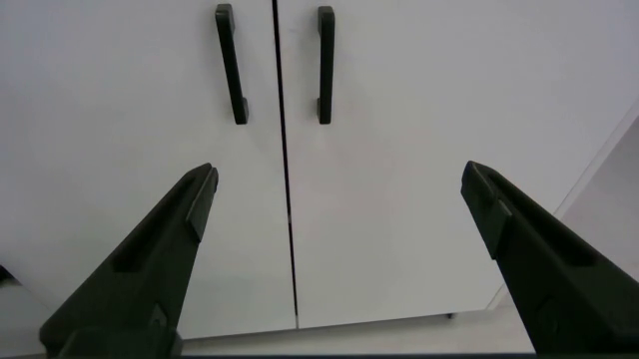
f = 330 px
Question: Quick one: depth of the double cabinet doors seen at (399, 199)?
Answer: 43.9 cm

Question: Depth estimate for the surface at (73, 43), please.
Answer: 26.5 cm

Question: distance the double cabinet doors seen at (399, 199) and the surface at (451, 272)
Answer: 24.0 cm

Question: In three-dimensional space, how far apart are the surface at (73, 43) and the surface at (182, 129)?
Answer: 10.8 cm

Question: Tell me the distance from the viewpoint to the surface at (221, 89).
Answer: 30.6 cm

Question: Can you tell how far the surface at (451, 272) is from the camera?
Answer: 58.4 cm

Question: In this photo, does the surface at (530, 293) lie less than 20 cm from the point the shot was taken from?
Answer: yes

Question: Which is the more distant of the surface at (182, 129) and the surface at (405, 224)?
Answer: the surface at (405, 224)

